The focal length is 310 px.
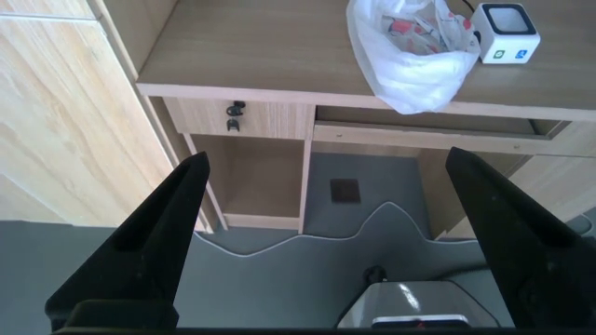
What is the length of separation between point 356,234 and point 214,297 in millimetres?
544

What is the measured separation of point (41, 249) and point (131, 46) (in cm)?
96.8

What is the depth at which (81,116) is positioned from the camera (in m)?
0.614

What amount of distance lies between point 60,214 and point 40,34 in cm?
72.5

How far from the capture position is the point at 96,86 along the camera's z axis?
548mm

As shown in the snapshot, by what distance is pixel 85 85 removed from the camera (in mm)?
547

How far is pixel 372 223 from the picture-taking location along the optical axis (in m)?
1.172

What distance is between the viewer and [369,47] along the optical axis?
0.523 meters

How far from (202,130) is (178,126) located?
5.1 centimetres

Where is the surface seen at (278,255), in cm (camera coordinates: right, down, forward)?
(-6.6, 29.2, 109.6)

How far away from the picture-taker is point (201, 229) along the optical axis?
1.045 metres

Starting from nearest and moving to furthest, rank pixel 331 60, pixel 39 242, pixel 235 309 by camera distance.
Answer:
pixel 331 60 → pixel 235 309 → pixel 39 242

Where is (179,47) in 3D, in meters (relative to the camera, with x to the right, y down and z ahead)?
(-0.234, -0.250, 0.600)

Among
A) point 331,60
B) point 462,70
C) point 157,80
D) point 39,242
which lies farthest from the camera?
point 39,242

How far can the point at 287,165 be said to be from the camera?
116.6cm

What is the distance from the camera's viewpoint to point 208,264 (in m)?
1.070

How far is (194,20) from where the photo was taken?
65.8 cm

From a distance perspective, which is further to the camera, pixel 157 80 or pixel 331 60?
pixel 331 60

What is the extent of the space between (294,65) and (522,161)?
58.7 centimetres

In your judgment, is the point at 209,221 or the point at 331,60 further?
the point at 209,221

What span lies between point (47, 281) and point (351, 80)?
1.175 m

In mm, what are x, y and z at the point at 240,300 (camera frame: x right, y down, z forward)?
(-187, 417, 1010)

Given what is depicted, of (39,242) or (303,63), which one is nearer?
(303,63)
